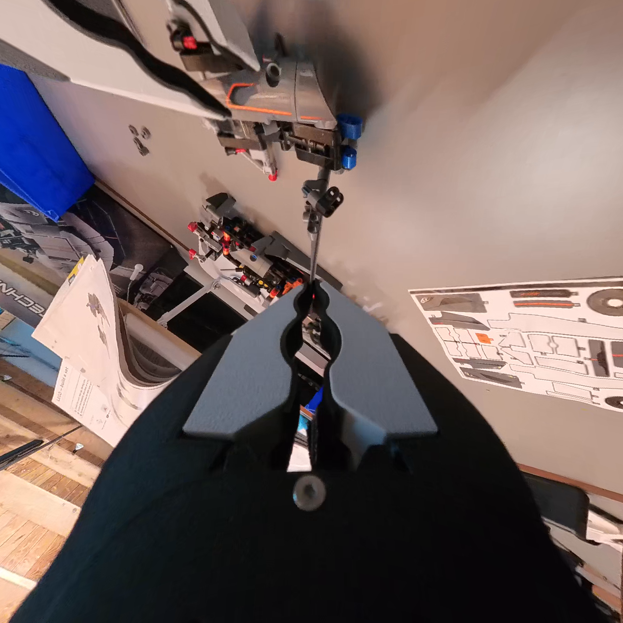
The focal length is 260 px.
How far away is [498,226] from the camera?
16.1cm

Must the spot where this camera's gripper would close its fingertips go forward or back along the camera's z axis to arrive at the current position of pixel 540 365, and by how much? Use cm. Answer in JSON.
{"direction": "forward", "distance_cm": 8.3}

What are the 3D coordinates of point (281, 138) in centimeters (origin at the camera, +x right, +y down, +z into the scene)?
(-1.9, -10.7, 16.1)

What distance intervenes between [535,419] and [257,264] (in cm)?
37.3

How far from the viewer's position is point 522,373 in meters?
0.257

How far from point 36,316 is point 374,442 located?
0.627 metres

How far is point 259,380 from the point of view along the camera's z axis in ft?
0.252

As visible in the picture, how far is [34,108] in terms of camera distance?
34.5 centimetres

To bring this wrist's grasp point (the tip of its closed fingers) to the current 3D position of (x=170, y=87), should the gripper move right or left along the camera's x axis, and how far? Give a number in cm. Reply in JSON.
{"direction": "left", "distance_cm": 6.2}

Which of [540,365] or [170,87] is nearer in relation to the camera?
[170,87]

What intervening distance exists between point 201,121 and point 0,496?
5210 mm

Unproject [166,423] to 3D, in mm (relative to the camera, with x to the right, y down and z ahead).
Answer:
(-36, 28, 65)

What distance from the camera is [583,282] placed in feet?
0.522

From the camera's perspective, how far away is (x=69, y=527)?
3.303 metres

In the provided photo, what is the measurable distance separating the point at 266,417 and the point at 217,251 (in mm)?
319

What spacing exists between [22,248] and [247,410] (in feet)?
2.097

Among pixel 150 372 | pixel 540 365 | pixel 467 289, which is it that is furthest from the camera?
pixel 150 372

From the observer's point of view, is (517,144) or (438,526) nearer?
(438,526)

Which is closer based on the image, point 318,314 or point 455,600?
point 455,600

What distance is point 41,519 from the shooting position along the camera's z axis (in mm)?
3217

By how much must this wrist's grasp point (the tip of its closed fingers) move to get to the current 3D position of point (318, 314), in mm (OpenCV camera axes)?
(3, 17, -22)

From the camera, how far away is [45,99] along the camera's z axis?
1.143ft

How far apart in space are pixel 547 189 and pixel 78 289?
555 mm

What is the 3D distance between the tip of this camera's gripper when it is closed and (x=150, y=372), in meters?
0.327

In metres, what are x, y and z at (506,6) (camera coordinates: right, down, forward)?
(0.072, -0.113, 0.097)

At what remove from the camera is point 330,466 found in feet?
0.243

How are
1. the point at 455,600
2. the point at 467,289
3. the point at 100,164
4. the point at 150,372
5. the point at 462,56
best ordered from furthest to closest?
1. the point at 100,164
2. the point at 150,372
3. the point at 467,289
4. the point at 462,56
5. the point at 455,600
